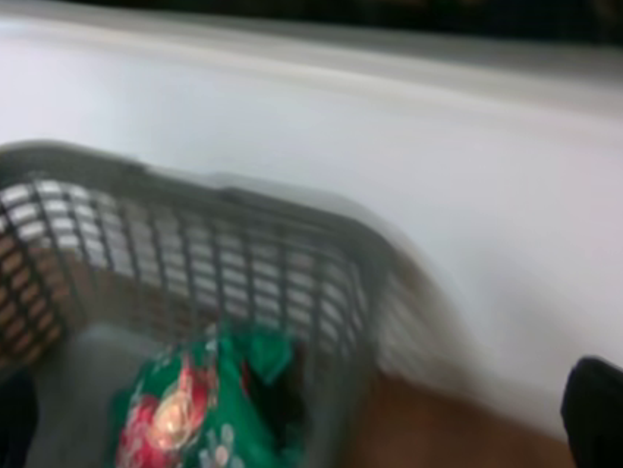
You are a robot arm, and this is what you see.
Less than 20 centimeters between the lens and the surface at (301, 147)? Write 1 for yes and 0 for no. 0
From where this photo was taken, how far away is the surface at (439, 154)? 42.3 centimeters
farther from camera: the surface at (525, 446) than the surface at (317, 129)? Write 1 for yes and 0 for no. 1
